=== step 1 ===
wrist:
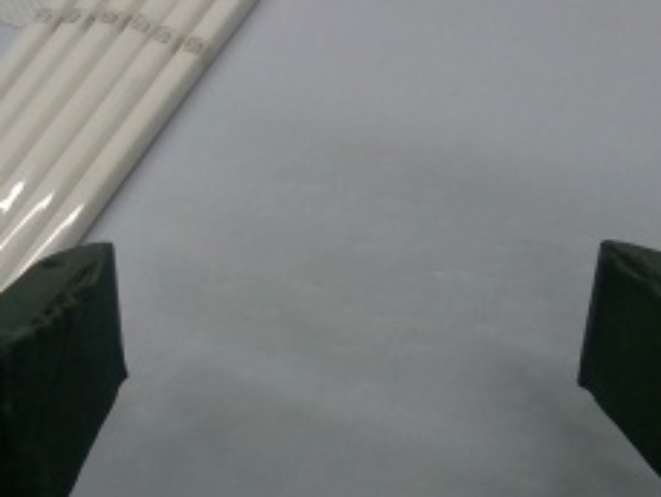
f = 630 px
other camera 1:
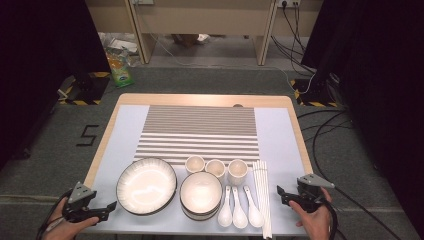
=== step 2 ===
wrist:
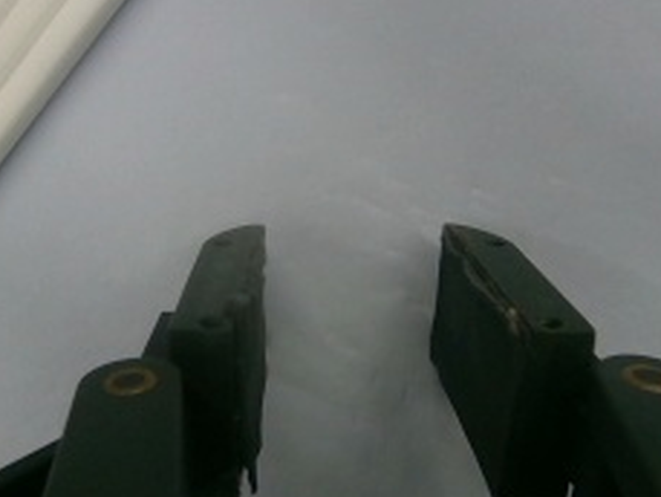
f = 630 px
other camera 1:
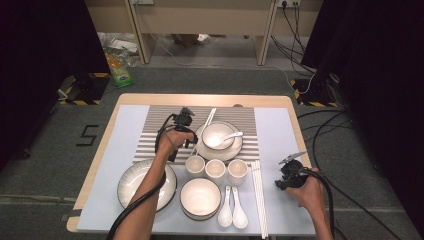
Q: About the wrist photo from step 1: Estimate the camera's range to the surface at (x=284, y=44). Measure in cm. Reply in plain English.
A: About 15.8 cm.
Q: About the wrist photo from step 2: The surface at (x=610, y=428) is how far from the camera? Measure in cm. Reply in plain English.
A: About 6.5 cm.
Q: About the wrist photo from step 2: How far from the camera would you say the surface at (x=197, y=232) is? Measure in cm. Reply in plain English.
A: It's about 11.0 cm away.
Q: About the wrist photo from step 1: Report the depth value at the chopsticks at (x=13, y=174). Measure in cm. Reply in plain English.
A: Around 13.3 cm.
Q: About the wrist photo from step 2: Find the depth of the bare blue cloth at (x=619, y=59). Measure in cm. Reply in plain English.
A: The depth is 11.9 cm.
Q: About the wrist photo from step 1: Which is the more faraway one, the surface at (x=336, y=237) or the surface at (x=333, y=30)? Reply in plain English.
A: The surface at (x=333, y=30), by depth.
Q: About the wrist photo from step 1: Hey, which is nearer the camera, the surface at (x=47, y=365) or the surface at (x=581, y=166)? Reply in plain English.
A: That would be the surface at (x=47, y=365).
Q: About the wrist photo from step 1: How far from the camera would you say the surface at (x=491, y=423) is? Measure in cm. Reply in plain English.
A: The depth is 11.2 cm.
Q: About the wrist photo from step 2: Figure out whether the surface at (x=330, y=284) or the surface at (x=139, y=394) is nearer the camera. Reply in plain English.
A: Should be the surface at (x=139, y=394).
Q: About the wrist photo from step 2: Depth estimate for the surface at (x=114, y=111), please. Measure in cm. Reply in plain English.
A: Looks like 11.0 cm.
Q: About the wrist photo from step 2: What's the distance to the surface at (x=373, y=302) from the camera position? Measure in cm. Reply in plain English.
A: Maybe 11.2 cm.
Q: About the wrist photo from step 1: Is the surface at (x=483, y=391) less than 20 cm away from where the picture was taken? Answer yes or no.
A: yes
